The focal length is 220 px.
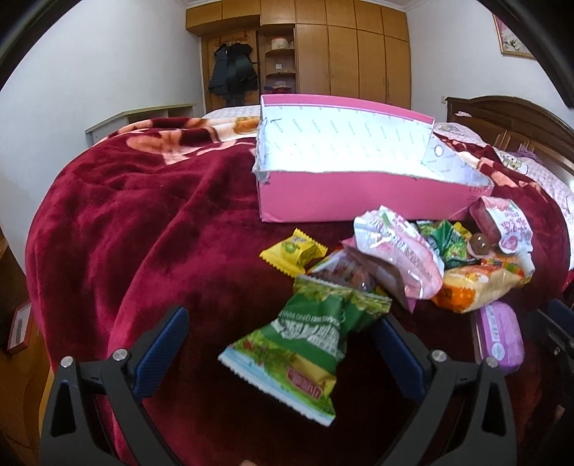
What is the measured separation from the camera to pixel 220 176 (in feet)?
0.726

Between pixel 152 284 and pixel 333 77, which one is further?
pixel 333 77

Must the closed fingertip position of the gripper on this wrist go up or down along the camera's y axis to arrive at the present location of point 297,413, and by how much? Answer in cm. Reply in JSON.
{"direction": "down", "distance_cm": 4.4}

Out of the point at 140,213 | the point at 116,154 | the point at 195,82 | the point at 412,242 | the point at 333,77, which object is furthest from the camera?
the point at 195,82

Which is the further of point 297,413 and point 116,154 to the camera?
point 116,154

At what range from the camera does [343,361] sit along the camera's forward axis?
9.9 cm

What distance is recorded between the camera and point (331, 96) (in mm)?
237

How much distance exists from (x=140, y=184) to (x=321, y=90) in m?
2.877

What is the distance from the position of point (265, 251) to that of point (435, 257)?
0.396 feet

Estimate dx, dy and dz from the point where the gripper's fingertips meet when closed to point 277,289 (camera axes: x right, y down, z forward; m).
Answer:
(0.000, -0.006, 0.010)

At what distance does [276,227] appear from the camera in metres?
0.186

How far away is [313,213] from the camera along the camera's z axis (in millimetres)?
176

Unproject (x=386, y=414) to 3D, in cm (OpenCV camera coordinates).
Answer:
(5.4, 8.3, 7.4)

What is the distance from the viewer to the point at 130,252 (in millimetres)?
156

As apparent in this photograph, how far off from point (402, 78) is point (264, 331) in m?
3.409

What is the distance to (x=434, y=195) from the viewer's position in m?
0.159

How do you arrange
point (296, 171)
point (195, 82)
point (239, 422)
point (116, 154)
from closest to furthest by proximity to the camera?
point (239, 422)
point (296, 171)
point (116, 154)
point (195, 82)

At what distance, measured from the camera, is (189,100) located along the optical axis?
7.533ft

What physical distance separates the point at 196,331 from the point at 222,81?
341.2cm

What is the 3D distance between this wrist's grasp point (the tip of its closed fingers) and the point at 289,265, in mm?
29

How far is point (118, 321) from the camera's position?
0.368ft

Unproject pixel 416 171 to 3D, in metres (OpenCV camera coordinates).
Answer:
(0.212, -0.111, 0.272)

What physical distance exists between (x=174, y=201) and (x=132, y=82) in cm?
204.1

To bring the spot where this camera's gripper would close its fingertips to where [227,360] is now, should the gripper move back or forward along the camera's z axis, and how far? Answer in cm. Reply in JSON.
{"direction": "back", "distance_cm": 4.3}

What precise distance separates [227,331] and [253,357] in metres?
0.031

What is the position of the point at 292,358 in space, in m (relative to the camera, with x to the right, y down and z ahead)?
(0.007, 0.048, 0.084)
